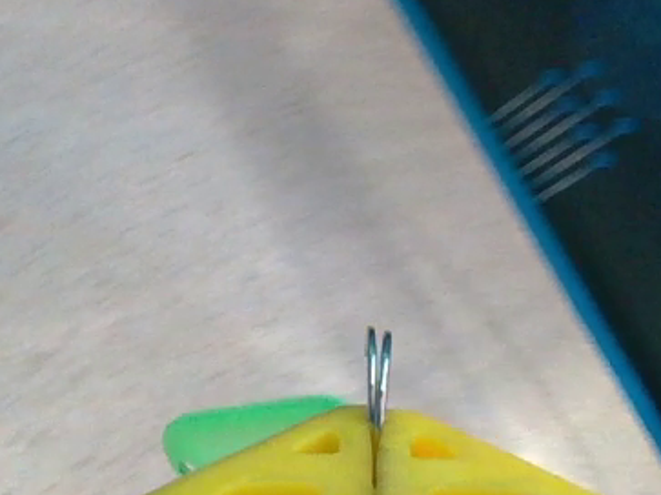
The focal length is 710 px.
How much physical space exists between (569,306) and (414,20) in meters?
0.396

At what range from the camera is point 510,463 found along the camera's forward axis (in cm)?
7.6

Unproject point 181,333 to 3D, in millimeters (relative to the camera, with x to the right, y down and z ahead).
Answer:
(-86, 49, 421)

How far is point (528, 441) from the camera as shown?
0.581 metres

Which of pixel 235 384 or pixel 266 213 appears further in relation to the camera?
pixel 266 213

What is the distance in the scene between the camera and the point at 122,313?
15.87 inches

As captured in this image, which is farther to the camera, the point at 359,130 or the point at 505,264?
the point at 505,264

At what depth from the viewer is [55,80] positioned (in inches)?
17.62

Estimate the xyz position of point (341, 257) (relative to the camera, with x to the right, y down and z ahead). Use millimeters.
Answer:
(9, 7, 543)

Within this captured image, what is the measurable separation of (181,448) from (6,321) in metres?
0.108

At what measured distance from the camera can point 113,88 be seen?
0.475 meters

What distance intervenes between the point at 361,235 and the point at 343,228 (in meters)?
0.019

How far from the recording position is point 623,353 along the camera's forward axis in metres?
0.775

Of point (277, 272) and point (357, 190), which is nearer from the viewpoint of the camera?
point (277, 272)

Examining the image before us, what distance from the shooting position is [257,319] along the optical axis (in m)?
0.463

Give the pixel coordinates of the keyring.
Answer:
(377, 370)

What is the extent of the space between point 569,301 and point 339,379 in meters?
0.357

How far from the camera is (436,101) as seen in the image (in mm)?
768
